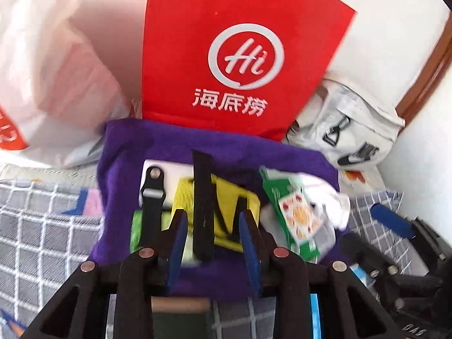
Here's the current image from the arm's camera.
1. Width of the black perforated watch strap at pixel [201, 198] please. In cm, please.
1.9 centimetres
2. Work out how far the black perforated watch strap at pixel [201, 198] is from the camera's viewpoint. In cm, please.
19.0 centimetres
